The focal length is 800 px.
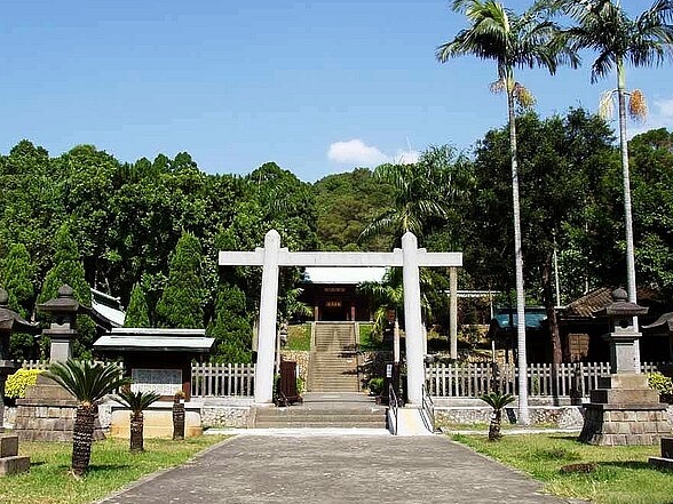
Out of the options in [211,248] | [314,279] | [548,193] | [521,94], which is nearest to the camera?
[521,94]

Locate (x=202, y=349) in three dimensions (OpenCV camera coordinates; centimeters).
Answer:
(-344, 249, 2042)

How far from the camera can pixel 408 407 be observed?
22925 mm

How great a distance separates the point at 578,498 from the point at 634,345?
917cm

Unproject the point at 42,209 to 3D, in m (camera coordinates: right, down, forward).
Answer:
(-13.32, -1.92, 36.27)

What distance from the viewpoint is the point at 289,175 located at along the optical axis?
205ft

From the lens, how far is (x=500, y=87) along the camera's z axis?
23613 mm

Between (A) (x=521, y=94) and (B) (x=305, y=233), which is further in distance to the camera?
(B) (x=305, y=233)

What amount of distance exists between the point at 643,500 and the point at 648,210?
65.0 ft

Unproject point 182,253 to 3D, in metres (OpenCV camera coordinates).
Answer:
(-5.95, 0.04, 30.90)

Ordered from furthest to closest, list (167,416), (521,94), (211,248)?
(211,248) → (521,94) → (167,416)

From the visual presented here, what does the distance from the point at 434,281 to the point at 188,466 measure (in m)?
25.1

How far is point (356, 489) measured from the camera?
10.3 meters

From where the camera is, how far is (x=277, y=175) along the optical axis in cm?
6374

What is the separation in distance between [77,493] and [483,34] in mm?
17946

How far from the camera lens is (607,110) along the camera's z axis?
22.8 meters

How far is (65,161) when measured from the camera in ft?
140

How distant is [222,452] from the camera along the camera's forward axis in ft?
50.4

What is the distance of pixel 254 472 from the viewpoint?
1212 cm

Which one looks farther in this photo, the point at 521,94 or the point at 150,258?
the point at 150,258

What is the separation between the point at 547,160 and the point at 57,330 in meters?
18.3

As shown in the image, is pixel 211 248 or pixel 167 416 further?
pixel 211 248

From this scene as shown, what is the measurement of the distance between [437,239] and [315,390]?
29.2ft
